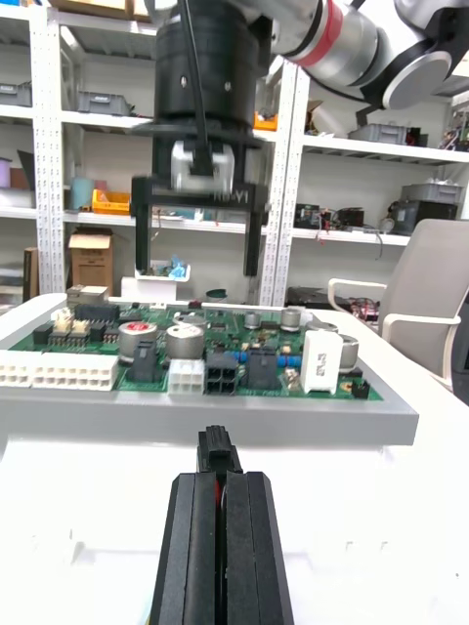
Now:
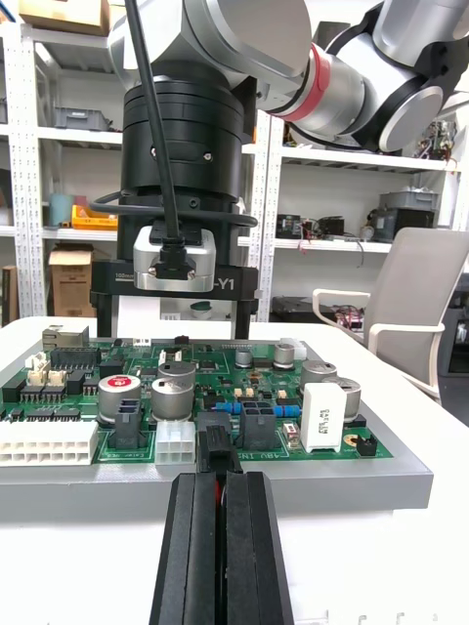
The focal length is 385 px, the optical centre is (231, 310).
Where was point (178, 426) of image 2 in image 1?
[189, 362]
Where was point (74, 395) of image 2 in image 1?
[96, 342]
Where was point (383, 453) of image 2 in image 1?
[375, 397]
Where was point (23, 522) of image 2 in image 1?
[53, 435]
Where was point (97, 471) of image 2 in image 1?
[117, 395]
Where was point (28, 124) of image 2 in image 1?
[52, 108]
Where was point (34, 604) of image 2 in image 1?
[60, 507]
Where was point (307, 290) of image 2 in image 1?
[323, 281]
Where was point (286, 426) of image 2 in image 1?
[288, 371]
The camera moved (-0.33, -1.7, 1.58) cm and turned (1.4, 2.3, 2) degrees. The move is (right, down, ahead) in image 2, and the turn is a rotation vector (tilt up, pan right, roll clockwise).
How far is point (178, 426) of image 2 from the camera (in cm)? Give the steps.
Match in image 1: (189, 362)
Lens distortion: small
Corrected for the turn = (189, 362) rotated by (-1.4, -2.3, -2) degrees = (175, 374)
Parallax in y = 374 - 426 = -52 px
Pixels from centre = 374 - 310 = 64 px
Depth = (focal length * move down - pixels from centre * move ahead) / parallax = (385 * (-1.7) - 64 * 1.58) / (-52) = (-654.5 - 101.12) / (-52) = -755.62 / (-52) = 14.5 cm
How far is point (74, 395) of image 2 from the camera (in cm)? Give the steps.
Match in image 1: (96, 342)
Lens distortion: small
Corrected for the turn = (96, 342) rotated by (-1.4, -2.3, -2) degrees = (79, 357)
Parallax in y = 357 - 395 = -38 px
Pixels from centre = 357 - 310 = 47 px
Depth = (focal length * move down - pixels from centre * move ahead) / parallax = (385 * (-1.7) - 47 * 1.58) / (-38) = (-654.5 - 74.26) / (-38) = -728.76 / (-38) = 19.2 cm
